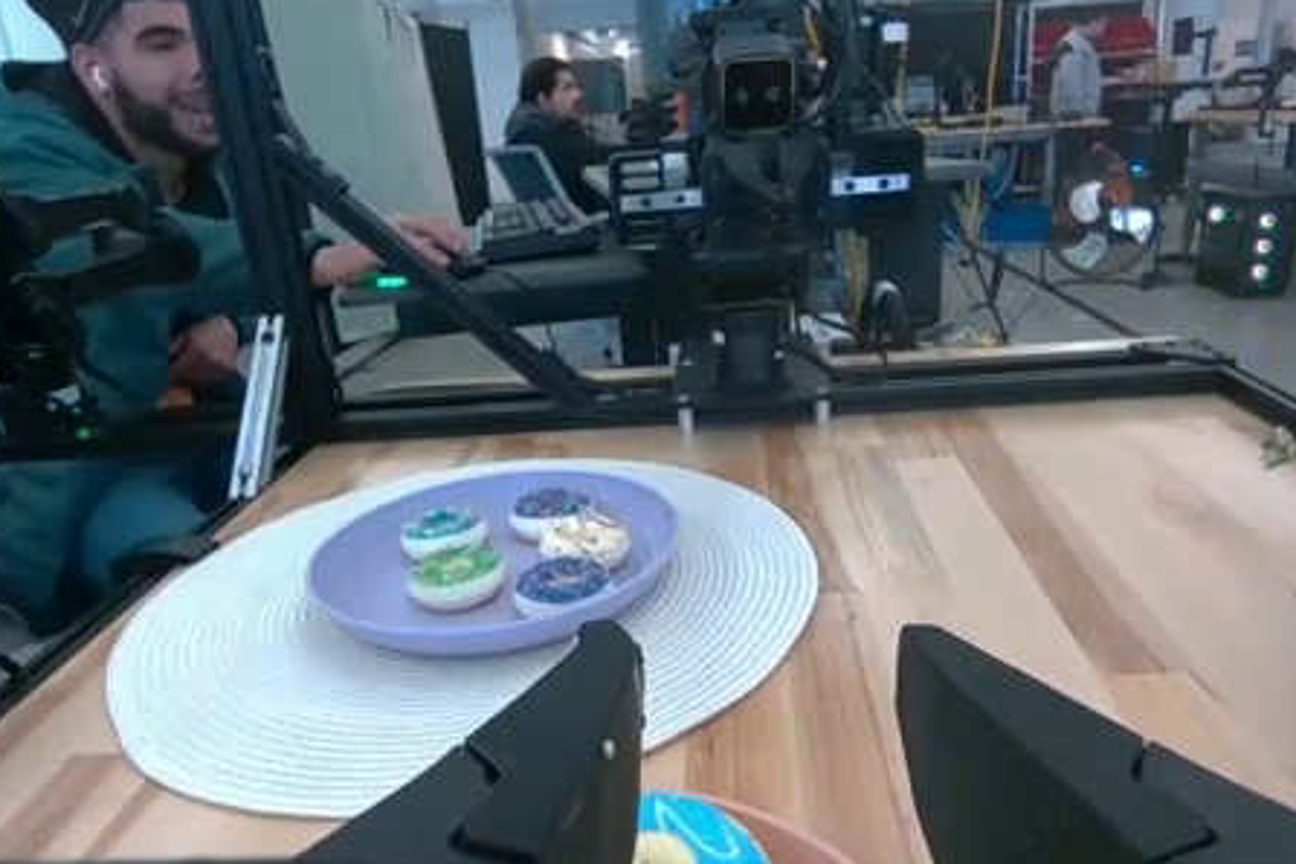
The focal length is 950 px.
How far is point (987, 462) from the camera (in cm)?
62.7
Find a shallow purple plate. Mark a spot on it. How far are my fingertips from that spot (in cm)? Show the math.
Where the fingertips would meet: at (773, 659), depth ≈ 10.9 cm
Shallow purple plate: at (352, 578), depth ≈ 49.6 cm
Ahead = object depth - fingertip depth = 49.6 - 10.9 = 38.7 cm
Right of the fingertips ≈ -18.4 cm
Down from the fingertips ≈ 2.4 cm
Straight-line distance = sqrt(ahead^2 + right^2 + down^2) = sqrt(38.7^2 + (-18.4)^2 + 2.4^2) = 42.9 cm
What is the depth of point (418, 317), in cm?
90.8
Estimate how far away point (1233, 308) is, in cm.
335.1
